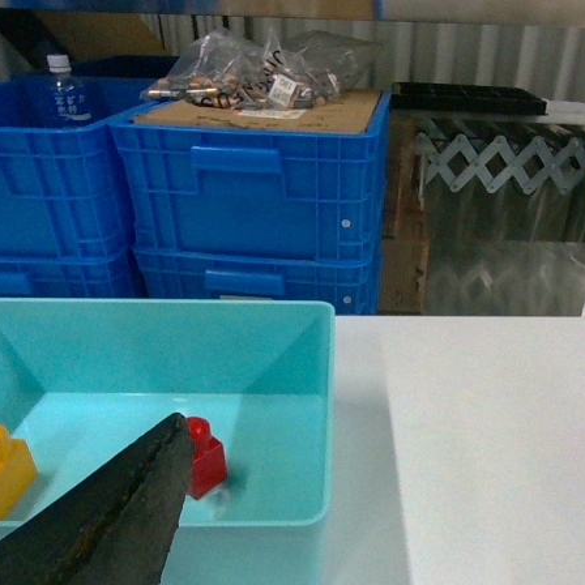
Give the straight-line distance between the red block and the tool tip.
0.327 meters

